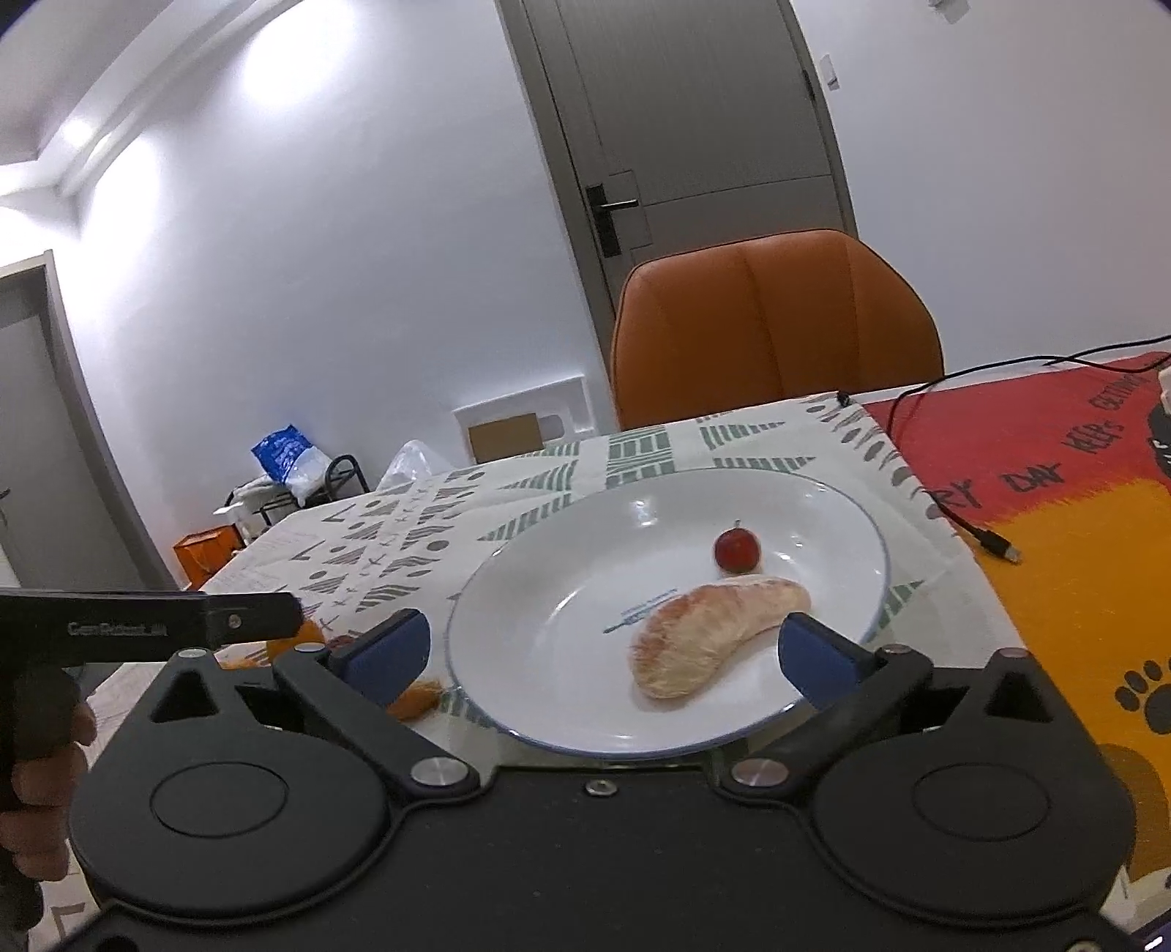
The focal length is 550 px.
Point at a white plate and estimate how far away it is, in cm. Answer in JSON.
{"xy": [542, 626], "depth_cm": 28.1}
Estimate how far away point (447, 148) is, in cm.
146.1
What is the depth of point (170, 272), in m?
1.665
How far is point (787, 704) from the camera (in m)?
0.157
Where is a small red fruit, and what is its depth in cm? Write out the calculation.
Location: (738, 550)
Edges: (719, 566), (756, 537)
Apparent span = √((756 - 719)² + (566 - 537)²) = 47 px
Actual span ≈ 2.5 cm
Distance = focal length × actual span / apparent span = 550 × 2.5 / 47 = 29.3 cm
